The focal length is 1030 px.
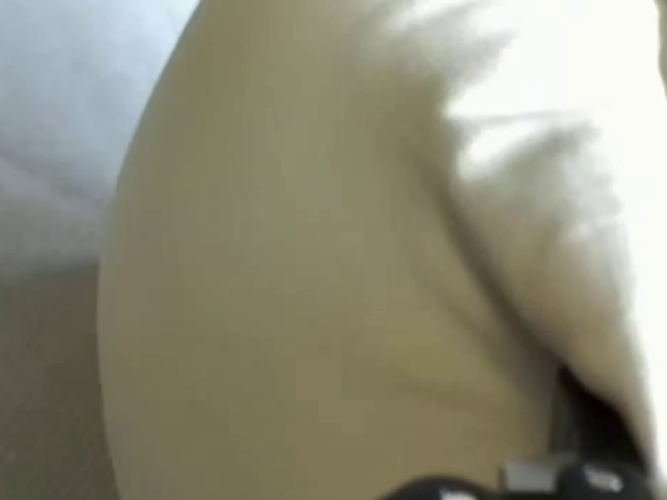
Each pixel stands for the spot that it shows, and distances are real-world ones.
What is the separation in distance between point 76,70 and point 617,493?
1.467 feet

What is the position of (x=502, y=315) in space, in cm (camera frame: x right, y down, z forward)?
(2.3, 0.9, 14.1)

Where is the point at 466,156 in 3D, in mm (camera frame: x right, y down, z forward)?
(19, -13, 143)

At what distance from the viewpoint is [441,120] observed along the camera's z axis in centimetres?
14.7

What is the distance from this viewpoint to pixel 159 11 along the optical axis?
0.540 meters

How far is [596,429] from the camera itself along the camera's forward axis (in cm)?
14.1

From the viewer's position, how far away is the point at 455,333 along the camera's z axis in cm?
14.3

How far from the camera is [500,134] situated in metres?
0.145

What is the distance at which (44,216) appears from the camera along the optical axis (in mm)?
496

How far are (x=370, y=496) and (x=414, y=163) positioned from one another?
4.8 centimetres

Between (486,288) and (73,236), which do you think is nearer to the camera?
(486,288)

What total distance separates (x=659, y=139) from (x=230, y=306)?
68 mm

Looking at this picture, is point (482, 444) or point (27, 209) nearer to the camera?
point (482, 444)

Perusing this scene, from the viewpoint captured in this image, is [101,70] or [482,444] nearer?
[482,444]

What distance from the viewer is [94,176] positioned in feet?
1.652

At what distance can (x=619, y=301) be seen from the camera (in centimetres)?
12.9

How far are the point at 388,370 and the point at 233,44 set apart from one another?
58 mm

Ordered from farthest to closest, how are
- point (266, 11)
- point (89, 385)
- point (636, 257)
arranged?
point (89, 385) → point (266, 11) → point (636, 257)

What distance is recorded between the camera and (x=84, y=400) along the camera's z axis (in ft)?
1.524

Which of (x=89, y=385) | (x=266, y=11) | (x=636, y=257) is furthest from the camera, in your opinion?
(x=89, y=385)

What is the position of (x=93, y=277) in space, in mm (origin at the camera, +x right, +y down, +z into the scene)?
(-110, 14, 488)

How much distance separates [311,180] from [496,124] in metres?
0.028
